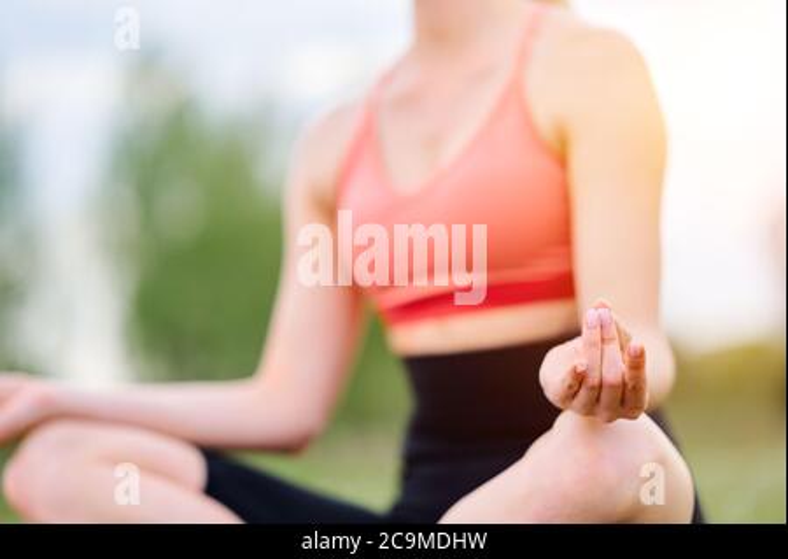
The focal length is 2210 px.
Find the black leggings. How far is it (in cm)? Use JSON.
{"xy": [436, 442], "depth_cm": 233.1}
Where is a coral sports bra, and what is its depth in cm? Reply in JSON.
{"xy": [463, 216], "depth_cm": 227.7}
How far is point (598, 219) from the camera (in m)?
2.195
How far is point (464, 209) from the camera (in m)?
2.276
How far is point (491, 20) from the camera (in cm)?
234.7
